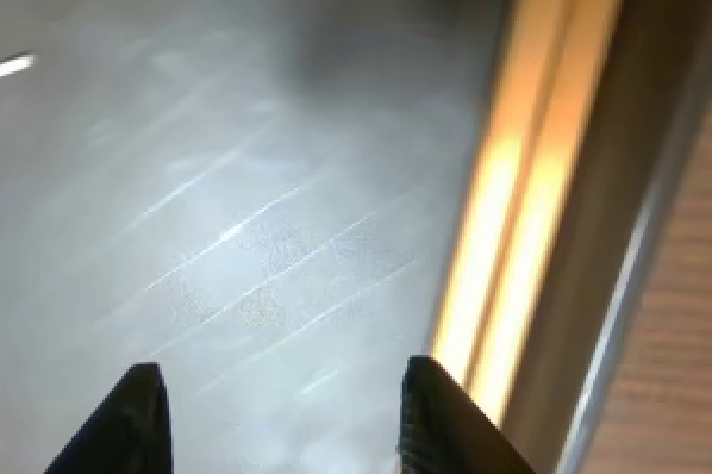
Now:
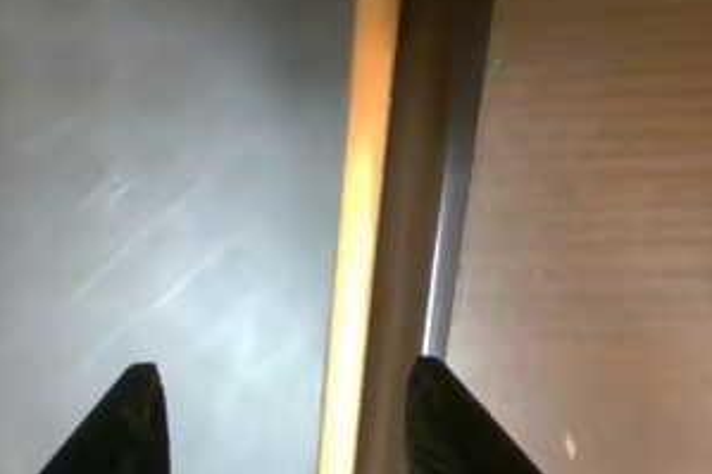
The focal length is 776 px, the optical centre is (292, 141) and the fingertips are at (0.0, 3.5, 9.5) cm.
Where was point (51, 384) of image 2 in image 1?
[163, 275]
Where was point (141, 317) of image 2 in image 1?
[284, 199]
